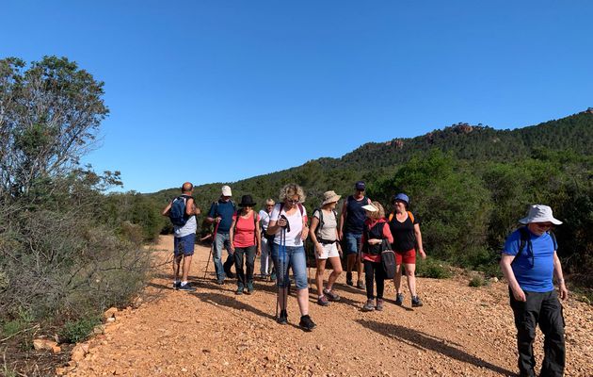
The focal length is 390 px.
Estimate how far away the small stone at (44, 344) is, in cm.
408.2
